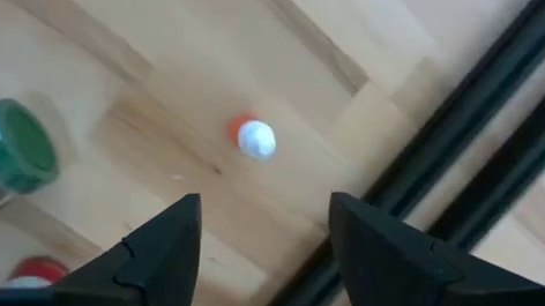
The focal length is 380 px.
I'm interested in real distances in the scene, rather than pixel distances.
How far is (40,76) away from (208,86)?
0.278ft

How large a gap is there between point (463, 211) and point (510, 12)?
0.402 ft

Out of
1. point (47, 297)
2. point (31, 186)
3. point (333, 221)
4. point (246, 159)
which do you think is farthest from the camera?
point (246, 159)

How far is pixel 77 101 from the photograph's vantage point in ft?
0.606

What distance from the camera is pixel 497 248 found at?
26.9 cm

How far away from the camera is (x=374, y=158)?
0.775 ft

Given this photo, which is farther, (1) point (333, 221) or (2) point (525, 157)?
(2) point (525, 157)

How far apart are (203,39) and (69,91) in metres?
0.074

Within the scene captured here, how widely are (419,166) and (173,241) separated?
183 mm

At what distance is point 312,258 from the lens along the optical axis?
0.239m

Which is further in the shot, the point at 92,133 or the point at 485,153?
the point at 485,153

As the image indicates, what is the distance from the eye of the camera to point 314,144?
225mm

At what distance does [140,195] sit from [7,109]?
0.078 metres

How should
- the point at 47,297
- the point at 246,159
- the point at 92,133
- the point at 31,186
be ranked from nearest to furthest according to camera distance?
the point at 47,297, the point at 31,186, the point at 92,133, the point at 246,159

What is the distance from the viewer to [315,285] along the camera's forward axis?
0.740 ft

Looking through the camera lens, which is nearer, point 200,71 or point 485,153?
point 200,71

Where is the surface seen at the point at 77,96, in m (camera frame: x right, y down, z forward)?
(-0.101, -0.029, 0.184)

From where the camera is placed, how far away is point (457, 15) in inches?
8.88

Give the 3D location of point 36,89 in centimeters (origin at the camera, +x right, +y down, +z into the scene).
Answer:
(-11.9, -3.2, 17.8)

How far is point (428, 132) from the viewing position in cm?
23.3

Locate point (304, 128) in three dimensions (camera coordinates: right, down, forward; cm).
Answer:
(1.8, -1.4, 22.1)

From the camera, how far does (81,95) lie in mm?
185

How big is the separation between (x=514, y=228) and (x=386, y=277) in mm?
237
